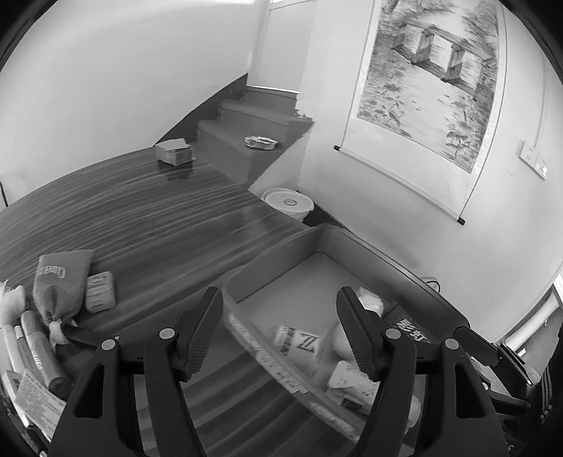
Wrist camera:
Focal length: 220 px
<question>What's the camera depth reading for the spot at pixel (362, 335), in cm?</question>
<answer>Maybe 7.6 cm.</answer>
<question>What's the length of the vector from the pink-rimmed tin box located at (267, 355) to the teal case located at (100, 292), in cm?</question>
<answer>About 19.8 cm, straight-line.</answer>
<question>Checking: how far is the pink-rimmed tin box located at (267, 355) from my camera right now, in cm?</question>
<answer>Maybe 14.7 cm.</answer>
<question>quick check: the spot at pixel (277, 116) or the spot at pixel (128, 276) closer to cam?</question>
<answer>The closer one is the spot at pixel (128, 276).</answer>
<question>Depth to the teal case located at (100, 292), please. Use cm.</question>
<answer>Around 17.9 cm.</answer>
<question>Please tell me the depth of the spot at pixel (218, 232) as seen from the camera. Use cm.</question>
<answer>Looks like 31.8 cm.</answer>
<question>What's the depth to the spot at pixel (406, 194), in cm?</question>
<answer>It's roughly 92.1 cm from the lens.</answer>
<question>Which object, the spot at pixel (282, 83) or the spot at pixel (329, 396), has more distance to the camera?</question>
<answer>The spot at pixel (282, 83) is further away.</answer>
